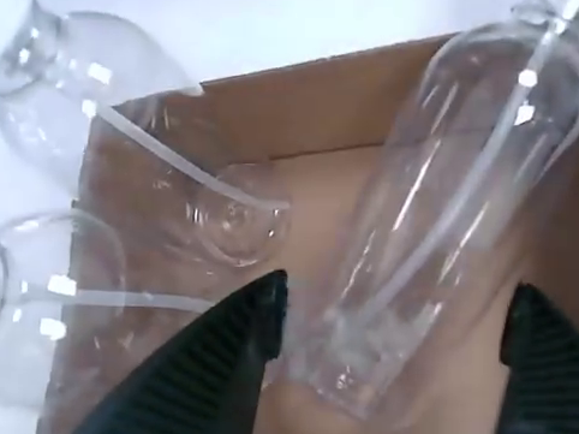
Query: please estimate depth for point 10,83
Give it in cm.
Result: ~11.6 cm
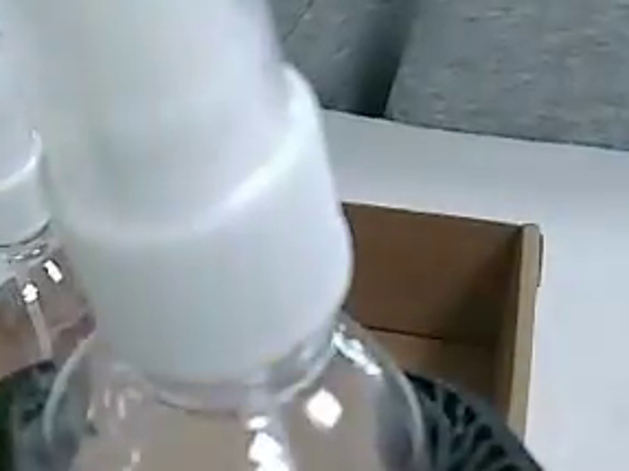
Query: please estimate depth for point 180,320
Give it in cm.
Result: ~8.2 cm
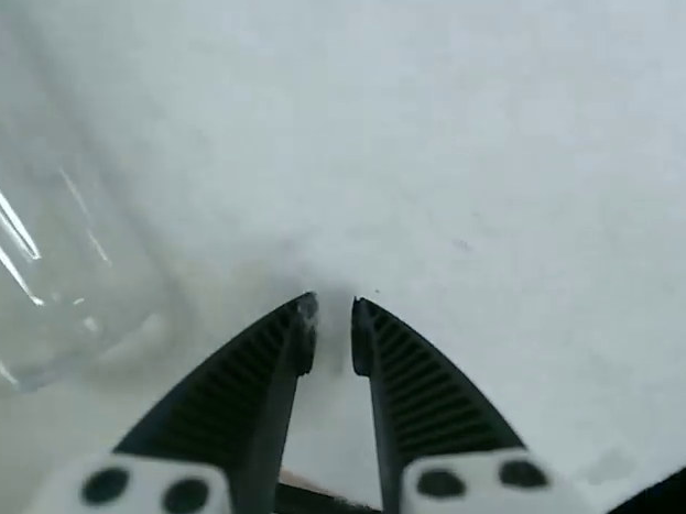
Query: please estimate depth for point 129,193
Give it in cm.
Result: ~13.1 cm
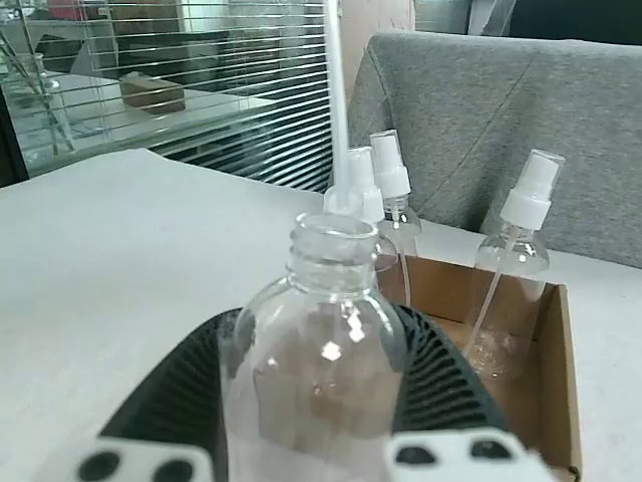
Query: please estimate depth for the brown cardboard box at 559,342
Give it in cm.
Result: ~30.4 cm
